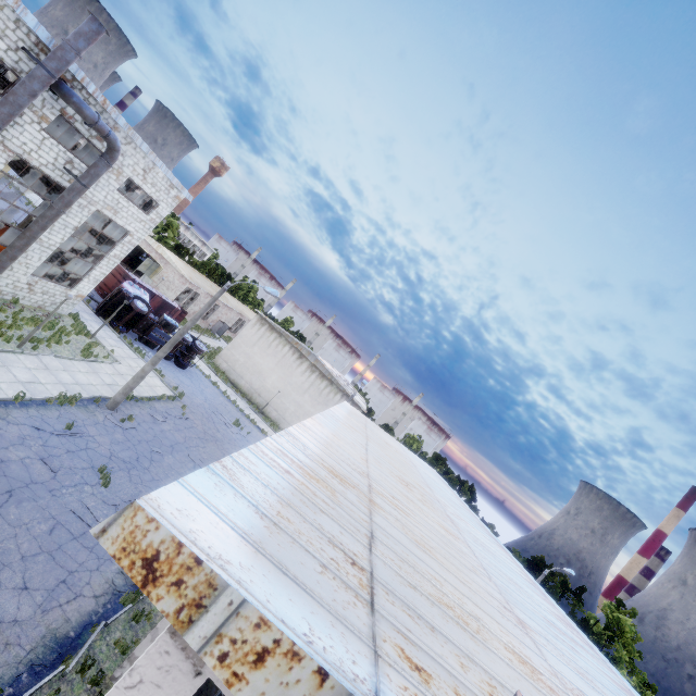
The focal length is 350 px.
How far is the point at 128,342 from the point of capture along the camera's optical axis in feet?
86.0

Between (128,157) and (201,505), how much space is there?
22.7m

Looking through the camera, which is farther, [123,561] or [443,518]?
[443,518]

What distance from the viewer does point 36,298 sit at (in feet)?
66.7

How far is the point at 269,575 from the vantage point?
206 centimetres

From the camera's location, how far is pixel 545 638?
486 centimetres

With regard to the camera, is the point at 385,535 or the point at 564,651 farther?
the point at 564,651

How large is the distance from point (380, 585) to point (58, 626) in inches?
425

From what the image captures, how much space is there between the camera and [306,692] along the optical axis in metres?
1.71

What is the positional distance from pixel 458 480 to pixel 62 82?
6280cm

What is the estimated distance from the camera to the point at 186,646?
218 cm

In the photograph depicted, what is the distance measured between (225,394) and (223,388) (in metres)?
1.87

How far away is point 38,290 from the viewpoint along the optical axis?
2012cm

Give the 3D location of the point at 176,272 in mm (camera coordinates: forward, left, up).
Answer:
(42594, 20964, 9251)

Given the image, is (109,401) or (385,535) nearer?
(385,535)

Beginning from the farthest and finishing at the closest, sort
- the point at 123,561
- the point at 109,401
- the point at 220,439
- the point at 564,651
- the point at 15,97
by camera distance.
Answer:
1. the point at 220,439
2. the point at 109,401
3. the point at 15,97
4. the point at 564,651
5. the point at 123,561

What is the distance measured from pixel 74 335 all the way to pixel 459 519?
23.8 meters

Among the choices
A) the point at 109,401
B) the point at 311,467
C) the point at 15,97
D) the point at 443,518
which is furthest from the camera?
the point at 109,401

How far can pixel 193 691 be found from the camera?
2146 millimetres

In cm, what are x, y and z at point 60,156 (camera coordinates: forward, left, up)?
(1620, 1339, 894)

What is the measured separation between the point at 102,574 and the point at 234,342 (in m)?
30.7

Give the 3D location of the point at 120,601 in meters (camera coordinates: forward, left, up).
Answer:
(10.31, 6.75, -7.52)

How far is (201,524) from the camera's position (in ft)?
6.75
